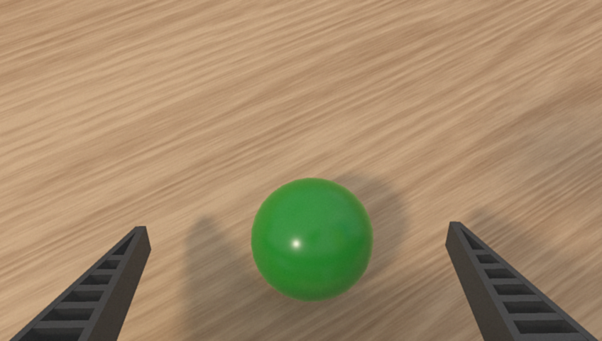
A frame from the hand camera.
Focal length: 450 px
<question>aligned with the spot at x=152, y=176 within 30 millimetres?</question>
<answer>No.</answer>
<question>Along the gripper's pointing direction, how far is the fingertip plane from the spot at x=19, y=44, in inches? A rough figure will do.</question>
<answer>3</answer>
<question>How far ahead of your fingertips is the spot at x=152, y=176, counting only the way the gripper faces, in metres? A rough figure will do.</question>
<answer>0.04</answer>
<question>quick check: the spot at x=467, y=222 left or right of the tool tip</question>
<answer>right</answer>
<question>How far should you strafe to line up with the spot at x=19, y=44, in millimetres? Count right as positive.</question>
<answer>-119</answer>
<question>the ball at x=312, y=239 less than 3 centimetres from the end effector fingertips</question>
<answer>Yes.</answer>
